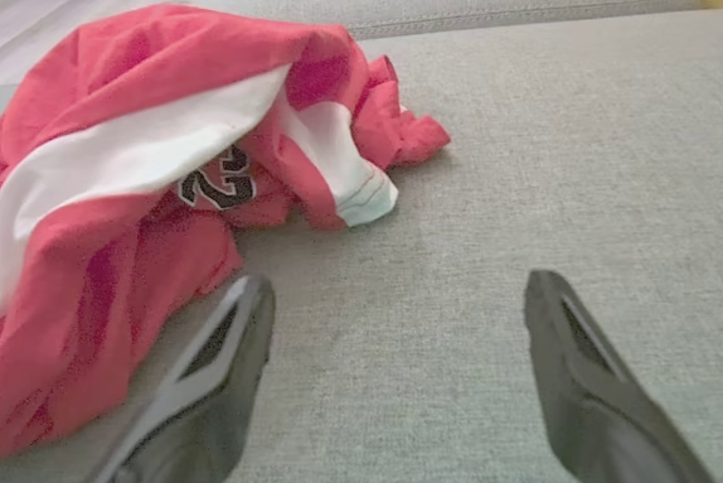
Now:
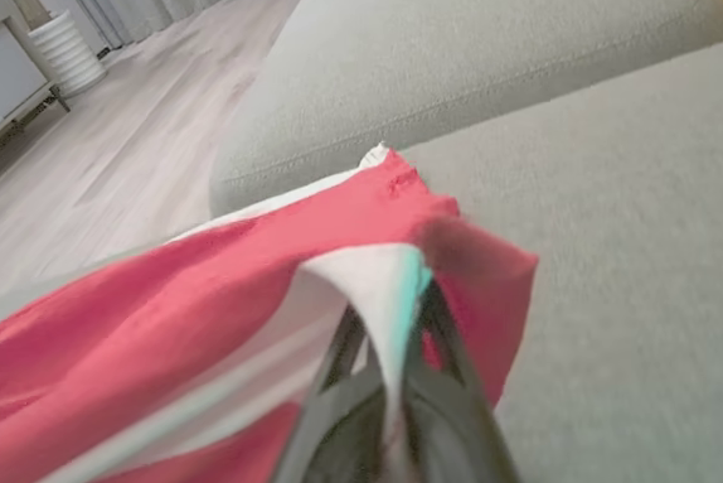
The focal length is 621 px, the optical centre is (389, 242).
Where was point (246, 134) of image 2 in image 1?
[223, 4]
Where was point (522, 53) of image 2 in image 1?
out of view
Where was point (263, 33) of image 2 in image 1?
out of view
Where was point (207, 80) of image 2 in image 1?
out of view
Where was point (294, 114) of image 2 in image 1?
out of view
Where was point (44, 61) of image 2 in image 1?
out of view
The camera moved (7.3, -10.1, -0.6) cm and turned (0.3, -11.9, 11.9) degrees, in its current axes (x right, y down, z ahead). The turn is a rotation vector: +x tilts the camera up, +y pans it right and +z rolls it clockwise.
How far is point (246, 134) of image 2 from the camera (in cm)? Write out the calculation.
In image 1: (223, 4)
Lens distortion: small
Corrected for the turn = (223, 4) rotated by (-0.3, 11.9, -11.9) degrees = (312, 42)
Parallax in y = 42 - 134 = -92 px
Pixels from centre = 42 - 242 = -200 px
Depth = (focal length · move down - pixels from centre · move ahead) / parallax = (621 · (-10.1) - (-200) · (-0.6)) / (-92) = (-6272.1 - 120) / (-92) = -6392.1 / (-92) = 69.5 cm
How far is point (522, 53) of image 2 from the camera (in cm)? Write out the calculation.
In image 1: out of view, so can't triangulate
Estimated depth ≈ 56.7 cm
